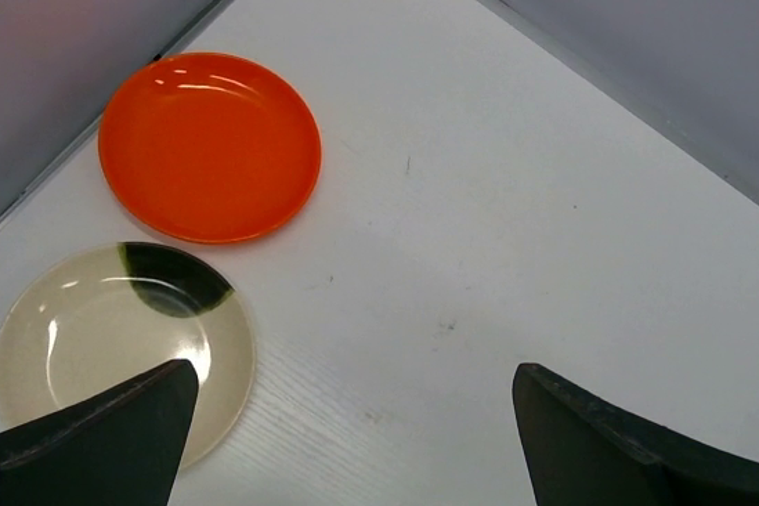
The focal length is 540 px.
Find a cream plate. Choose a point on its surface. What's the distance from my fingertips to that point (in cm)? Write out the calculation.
Where the fingertips would meet: at (354, 371), depth ≈ 14.9 cm
Cream plate: at (104, 343), depth ≈ 34.0 cm
Forward = object depth - fingertip depth = 34.0 - 14.9 = 19.1 cm
Right of the fingertips ≈ -16.5 cm
Down from the fingertips ≈ 0.4 cm
Total distance = √(forward² + right² + down²) = √(19.1² + (-16.5)² + 0.4²) = 25.2 cm
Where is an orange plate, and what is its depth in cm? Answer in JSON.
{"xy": [209, 147], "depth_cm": 38.9}
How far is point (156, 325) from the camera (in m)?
0.349
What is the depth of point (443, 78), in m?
0.461
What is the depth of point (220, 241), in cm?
36.6
